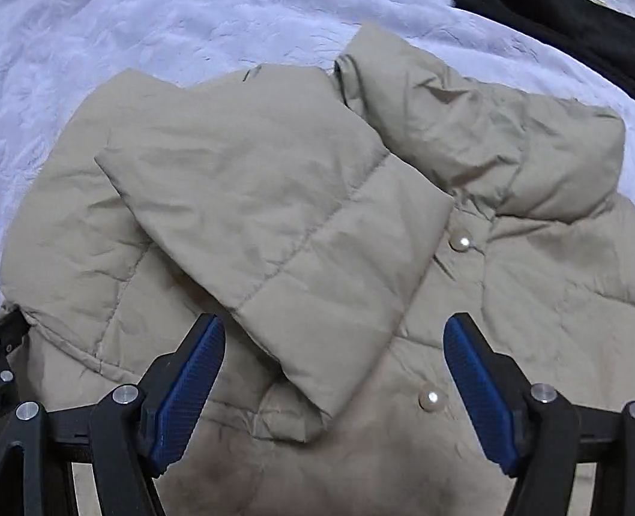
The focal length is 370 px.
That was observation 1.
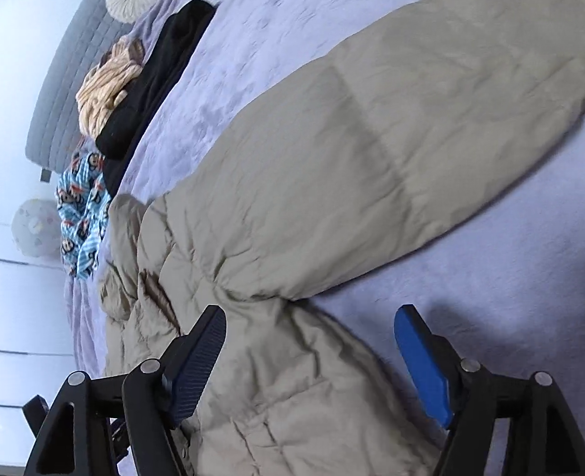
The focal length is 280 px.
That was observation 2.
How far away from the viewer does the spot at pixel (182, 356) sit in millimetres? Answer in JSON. {"answer_mm": 80}
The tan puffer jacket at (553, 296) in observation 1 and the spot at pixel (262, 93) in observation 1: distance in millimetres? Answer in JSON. {"answer_mm": 231}
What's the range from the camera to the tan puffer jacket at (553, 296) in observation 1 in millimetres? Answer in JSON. {"answer_mm": 204}
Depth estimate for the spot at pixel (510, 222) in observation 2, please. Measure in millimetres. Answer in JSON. {"answer_mm": 104}
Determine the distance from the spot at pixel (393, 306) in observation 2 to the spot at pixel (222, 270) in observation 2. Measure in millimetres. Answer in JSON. {"answer_mm": 124}
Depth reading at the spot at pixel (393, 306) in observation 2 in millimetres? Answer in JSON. {"answer_mm": 142}
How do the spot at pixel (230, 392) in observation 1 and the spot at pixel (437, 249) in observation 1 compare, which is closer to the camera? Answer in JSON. {"answer": "spot at pixel (230, 392) in observation 1"}
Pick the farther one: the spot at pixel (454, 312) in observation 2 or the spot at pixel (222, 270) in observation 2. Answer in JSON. {"answer": "spot at pixel (222, 270) in observation 2"}
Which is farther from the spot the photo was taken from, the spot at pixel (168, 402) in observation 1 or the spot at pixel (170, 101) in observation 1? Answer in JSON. {"answer": "spot at pixel (170, 101) in observation 1"}
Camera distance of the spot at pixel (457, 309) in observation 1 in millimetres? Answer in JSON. {"answer_mm": 200}
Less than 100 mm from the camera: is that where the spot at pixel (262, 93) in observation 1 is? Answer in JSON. {"answer": false}
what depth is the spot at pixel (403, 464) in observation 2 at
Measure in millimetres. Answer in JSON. {"answer_mm": 92}
